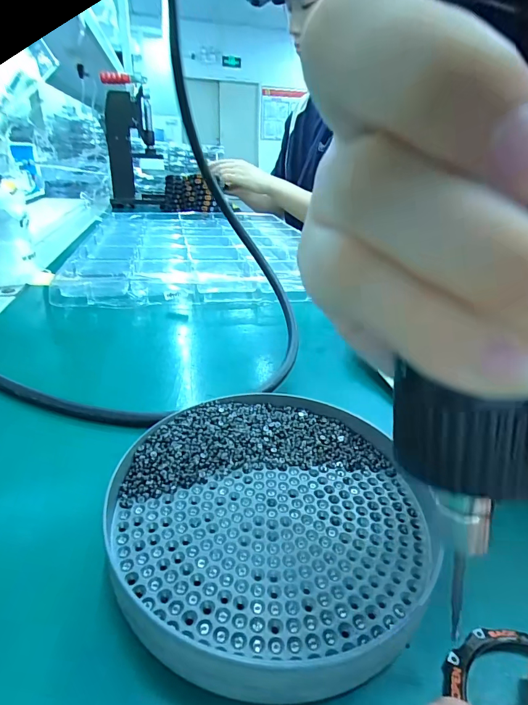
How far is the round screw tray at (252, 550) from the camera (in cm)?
14.6
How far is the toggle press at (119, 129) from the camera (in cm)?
86.5
